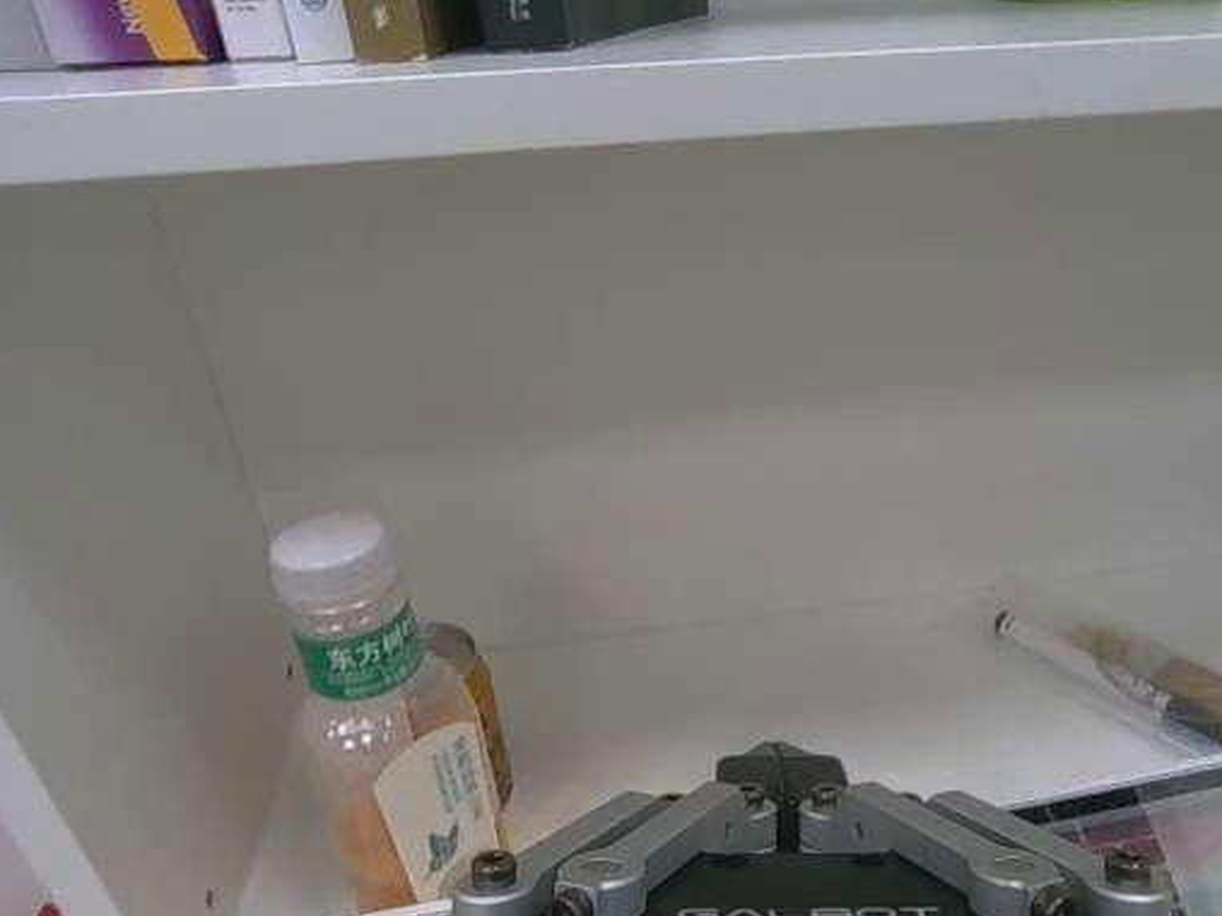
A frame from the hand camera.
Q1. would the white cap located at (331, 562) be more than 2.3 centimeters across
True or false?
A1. true

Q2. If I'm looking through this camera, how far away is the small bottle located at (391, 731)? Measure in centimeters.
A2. 33.1 centimeters or so.

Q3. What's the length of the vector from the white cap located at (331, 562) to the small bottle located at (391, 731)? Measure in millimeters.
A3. About 66 millimeters, straight-line.

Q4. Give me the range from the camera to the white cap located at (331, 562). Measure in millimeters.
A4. Its depth is about 301 millimeters.

